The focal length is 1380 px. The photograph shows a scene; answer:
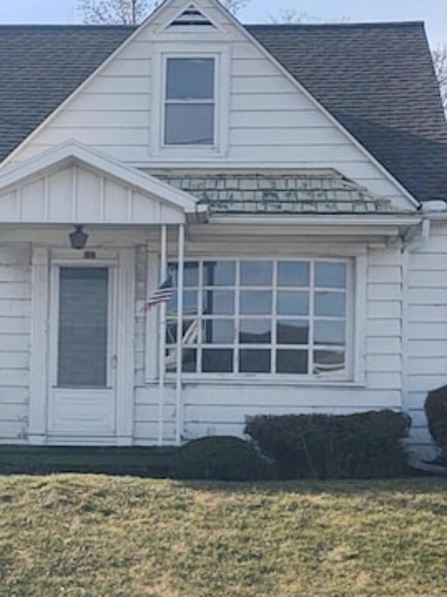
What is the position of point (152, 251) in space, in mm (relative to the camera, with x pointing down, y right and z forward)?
(-605, -934, 18019)

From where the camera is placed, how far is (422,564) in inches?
494

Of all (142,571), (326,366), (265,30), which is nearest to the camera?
(142,571)

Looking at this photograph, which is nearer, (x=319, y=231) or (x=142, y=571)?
(x=142, y=571)

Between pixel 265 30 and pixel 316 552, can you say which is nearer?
pixel 316 552

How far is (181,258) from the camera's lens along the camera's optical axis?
16.8 metres

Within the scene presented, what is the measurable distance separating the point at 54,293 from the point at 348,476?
4748 mm

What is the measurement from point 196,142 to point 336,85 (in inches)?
129

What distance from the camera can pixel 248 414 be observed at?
17.7m

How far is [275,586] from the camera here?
12.1 m

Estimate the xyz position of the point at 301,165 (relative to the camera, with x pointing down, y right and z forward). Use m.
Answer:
(-1.75, 1.02, 18.51)

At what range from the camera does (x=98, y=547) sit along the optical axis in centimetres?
1271

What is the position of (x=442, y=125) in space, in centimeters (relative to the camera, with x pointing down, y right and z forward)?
(-245, 311, 2016)

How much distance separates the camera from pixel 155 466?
16.3 meters

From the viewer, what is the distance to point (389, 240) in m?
18.0

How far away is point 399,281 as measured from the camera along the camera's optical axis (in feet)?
59.3

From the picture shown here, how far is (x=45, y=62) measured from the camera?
71.9 feet

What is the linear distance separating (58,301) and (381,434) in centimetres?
476

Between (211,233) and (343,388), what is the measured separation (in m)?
2.60

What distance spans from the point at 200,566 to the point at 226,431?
5.41 meters

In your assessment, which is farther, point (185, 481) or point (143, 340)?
point (143, 340)

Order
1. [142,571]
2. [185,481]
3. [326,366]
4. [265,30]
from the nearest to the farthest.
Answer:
1. [142,571]
2. [185,481]
3. [326,366]
4. [265,30]

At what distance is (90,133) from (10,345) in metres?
3.04
